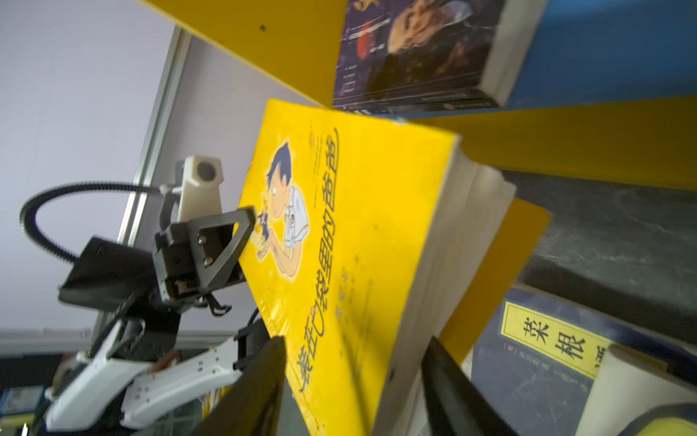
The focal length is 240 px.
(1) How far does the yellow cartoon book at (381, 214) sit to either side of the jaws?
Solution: 0.4 inches right
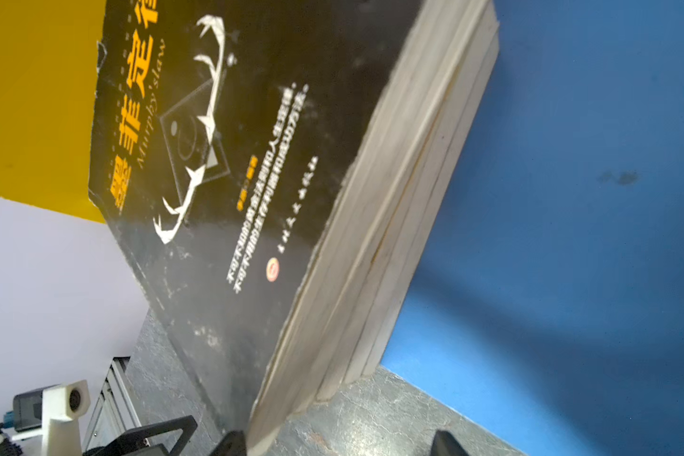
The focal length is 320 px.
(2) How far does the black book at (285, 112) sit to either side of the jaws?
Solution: 0.5 inches left
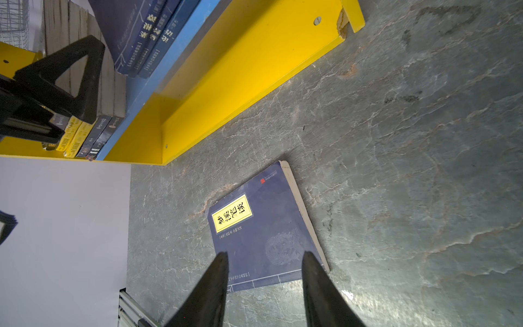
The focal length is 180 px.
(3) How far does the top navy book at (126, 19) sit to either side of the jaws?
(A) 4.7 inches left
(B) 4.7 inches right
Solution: A
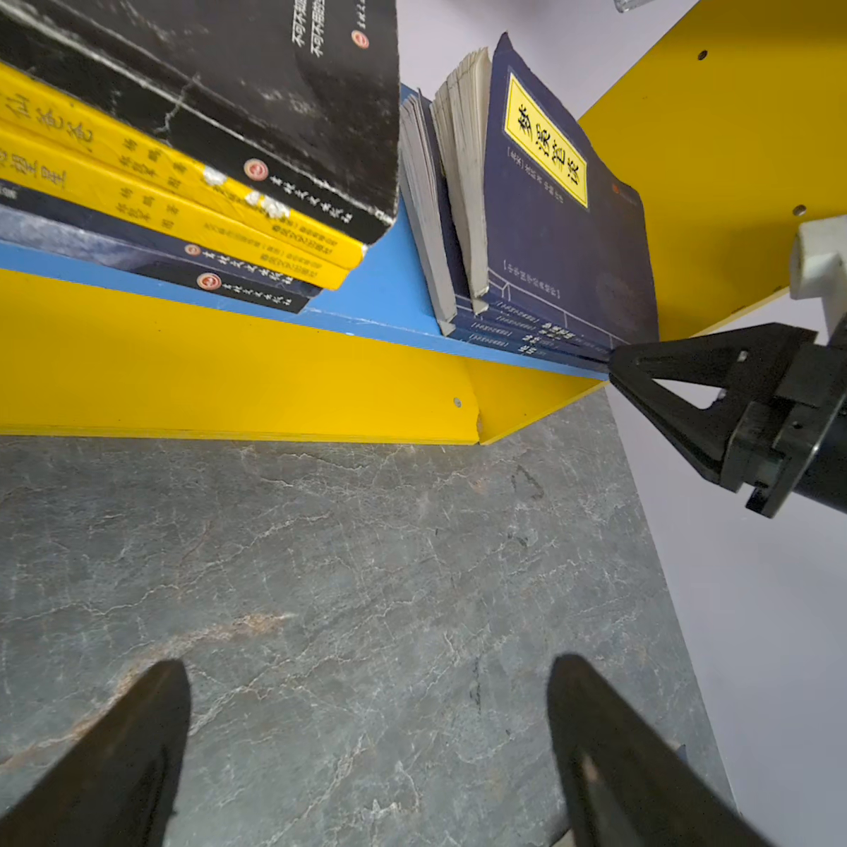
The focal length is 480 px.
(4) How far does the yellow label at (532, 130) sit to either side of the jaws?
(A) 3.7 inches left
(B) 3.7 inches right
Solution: B
